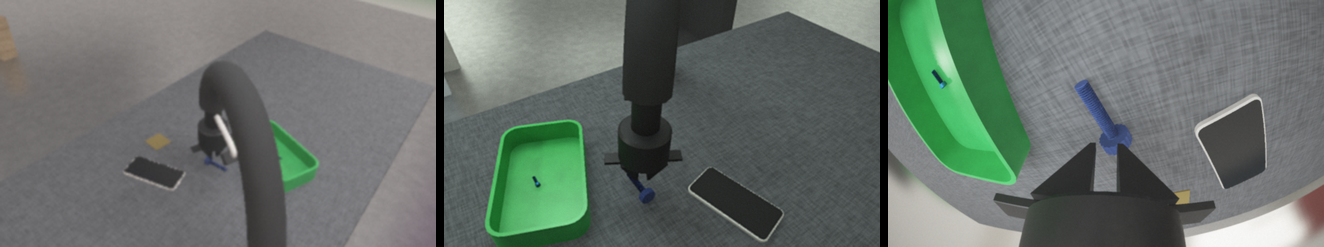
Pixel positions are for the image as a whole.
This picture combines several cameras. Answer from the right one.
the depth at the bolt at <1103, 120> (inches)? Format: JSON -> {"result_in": 5.8}
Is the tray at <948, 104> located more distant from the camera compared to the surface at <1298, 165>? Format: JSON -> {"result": false}
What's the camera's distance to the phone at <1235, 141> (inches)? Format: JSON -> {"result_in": 6.5}
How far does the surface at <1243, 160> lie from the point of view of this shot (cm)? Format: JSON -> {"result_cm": 18.6}
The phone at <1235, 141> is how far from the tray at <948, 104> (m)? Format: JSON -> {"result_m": 0.345}
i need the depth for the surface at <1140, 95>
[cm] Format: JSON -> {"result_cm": 15.2}
